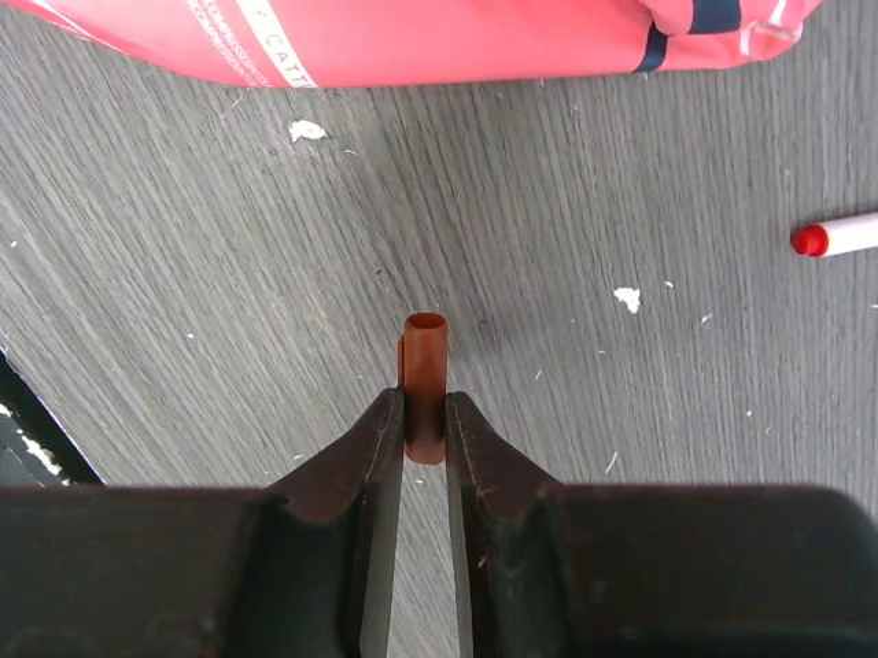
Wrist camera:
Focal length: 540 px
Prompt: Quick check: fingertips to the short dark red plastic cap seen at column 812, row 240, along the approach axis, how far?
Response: 0.038 m from the fingertips.

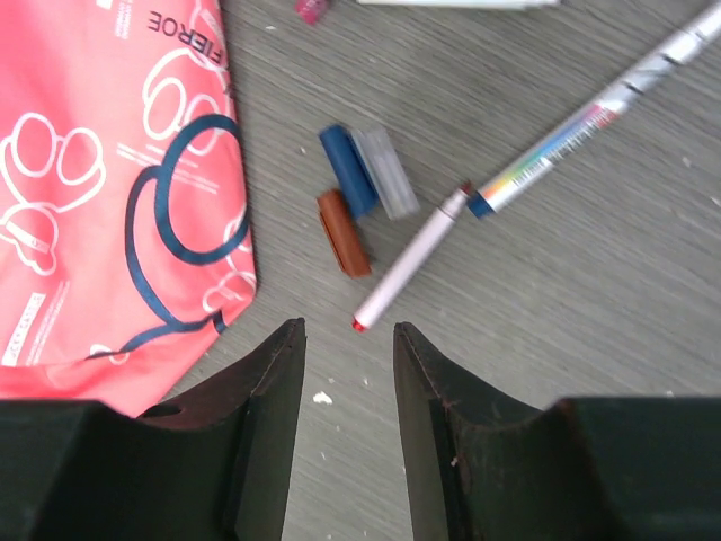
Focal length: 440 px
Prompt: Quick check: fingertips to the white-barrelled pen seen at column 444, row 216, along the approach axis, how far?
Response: 0.064 m from the fingertips.

